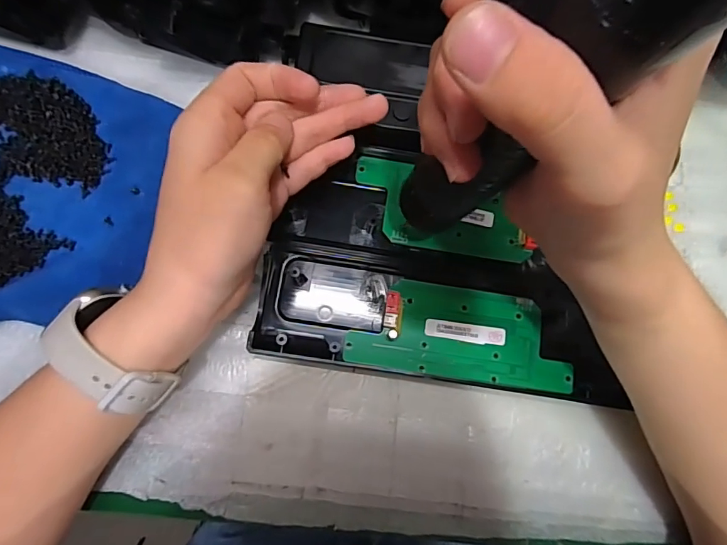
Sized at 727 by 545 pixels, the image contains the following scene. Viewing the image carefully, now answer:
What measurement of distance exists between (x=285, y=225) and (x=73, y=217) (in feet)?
0.42

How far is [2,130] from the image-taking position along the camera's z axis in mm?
291

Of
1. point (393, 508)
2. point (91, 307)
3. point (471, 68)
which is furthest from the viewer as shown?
point (393, 508)

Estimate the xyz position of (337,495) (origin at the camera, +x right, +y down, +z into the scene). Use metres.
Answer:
(-0.015, 0.132, 0.270)

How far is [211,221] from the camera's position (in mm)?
187

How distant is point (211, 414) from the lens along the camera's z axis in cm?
26.6

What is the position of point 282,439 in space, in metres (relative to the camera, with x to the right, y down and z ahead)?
(-0.048, 0.099, 0.271)

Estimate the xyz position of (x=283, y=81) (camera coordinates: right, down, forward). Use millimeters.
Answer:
(-39, -93, 222)

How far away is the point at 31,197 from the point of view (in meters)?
0.28

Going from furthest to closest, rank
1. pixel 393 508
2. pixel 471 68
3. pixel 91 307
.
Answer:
pixel 393 508 > pixel 91 307 > pixel 471 68

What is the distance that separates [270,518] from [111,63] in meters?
0.31

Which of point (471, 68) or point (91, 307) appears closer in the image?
point (471, 68)

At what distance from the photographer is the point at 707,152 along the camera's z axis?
0.32 metres

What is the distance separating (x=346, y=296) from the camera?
0.939 feet

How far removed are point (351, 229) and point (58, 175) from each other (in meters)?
0.19

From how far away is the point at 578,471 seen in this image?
10.90 inches

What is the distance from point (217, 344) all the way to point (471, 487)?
0.573ft

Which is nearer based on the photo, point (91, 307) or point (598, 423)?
point (91, 307)

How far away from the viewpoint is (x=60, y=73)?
0.30 metres

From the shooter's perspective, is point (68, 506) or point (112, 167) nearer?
point (68, 506)

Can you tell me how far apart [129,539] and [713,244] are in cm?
113.1

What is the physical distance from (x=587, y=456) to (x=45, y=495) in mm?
291

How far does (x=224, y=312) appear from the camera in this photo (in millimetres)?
219
